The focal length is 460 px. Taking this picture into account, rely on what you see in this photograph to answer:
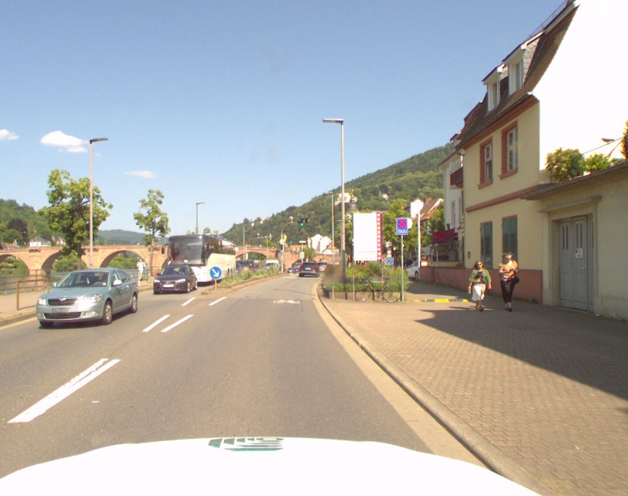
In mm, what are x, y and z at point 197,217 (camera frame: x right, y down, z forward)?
(-11514, -2920, 43382)

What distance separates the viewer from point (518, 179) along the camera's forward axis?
18.9 meters

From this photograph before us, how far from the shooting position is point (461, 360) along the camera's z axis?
7.09 m

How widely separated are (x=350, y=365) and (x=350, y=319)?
4.94 meters

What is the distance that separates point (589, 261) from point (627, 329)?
4336 mm

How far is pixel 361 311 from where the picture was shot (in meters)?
13.7

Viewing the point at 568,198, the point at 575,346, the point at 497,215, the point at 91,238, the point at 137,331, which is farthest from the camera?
the point at 497,215

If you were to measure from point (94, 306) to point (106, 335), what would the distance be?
6.19ft

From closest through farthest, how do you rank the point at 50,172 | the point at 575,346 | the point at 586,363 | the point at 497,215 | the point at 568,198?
the point at 586,363
the point at 575,346
the point at 568,198
the point at 497,215
the point at 50,172

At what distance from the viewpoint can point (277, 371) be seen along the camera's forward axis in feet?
20.9

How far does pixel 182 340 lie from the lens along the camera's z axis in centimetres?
861

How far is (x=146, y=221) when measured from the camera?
35.0 metres

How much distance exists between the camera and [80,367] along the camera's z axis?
20.6 ft

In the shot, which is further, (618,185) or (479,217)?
(479,217)

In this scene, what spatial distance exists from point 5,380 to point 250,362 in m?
3.40

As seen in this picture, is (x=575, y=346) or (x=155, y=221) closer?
(x=575, y=346)

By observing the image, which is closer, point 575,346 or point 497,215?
point 575,346

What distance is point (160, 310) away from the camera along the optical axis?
14.0 m

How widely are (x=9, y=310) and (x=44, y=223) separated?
38.0ft

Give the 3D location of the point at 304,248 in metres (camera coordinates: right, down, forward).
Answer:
(-2.24, 0.15, 78.36)

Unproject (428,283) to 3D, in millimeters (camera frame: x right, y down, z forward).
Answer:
(7235, 2338, 32410)

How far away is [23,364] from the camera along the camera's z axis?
21.4 ft

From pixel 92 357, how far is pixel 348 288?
12.6m
